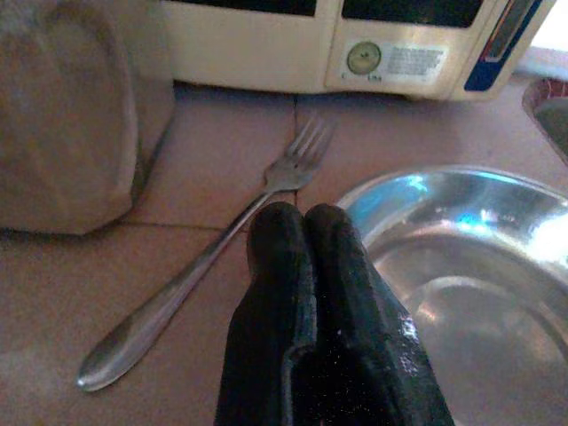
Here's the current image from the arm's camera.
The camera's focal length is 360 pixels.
Relative to the fork @ (x=205, y=267), how far back does the surface at (x=313, y=153) sit? Measure in inches. Digits only.
2.2
Relative to the surface at (x=209, y=240), how far back does the surface at (x=538, y=169) sit? Measure in inches. Digits only.
2.6
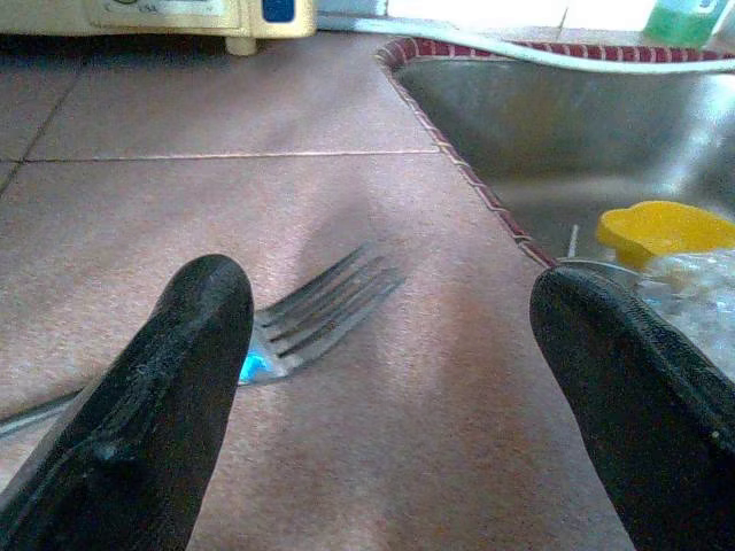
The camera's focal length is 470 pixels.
Relative to the metal fork @ (x=310, y=315), how far back does the surface at (x=159, y=224) sit? Measure in inches. Digits only.
0.9
Relative to the surface at (x=97, y=339), how far back does the surface at (x=611, y=248) sit? Measure in inches. Digits only.
11.5
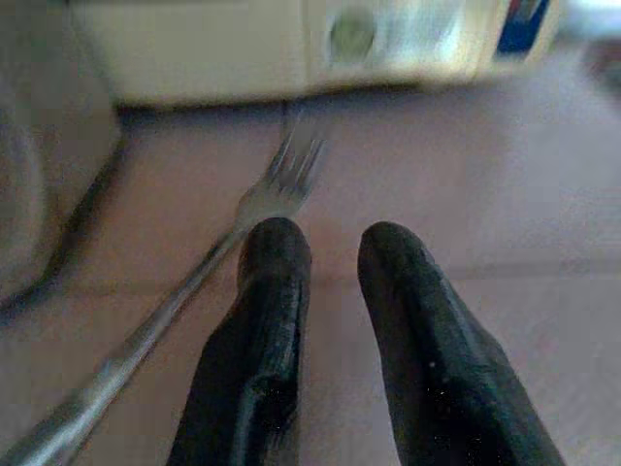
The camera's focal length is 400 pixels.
Relative to the surface at (x=415, y=294), how far back does the surface at (x=52, y=303) sit? Measure in inches. Digits only.
2.4
